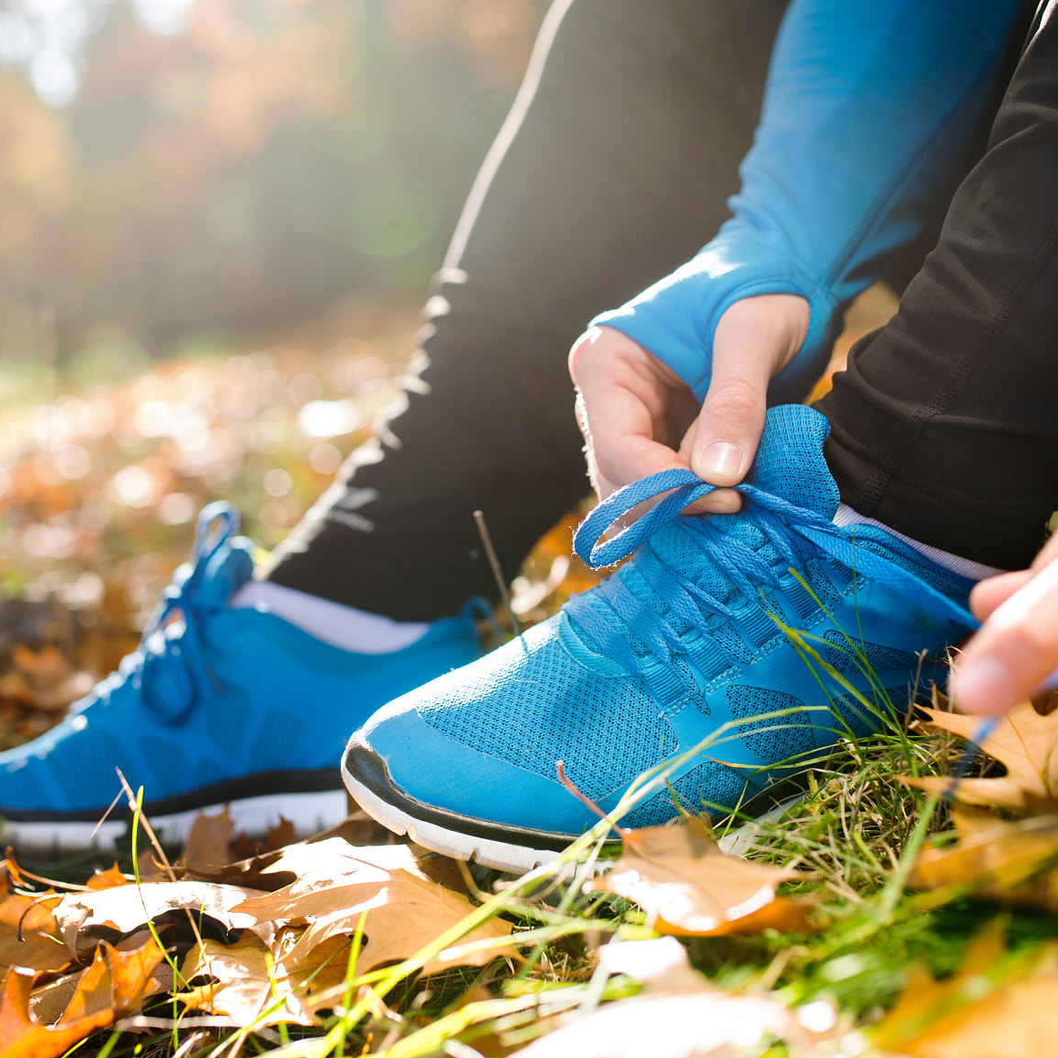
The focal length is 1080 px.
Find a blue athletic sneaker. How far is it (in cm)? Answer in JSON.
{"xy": [672, 670], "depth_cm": 42.3}
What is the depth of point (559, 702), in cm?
42.4
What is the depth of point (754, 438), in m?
0.42
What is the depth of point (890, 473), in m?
0.41
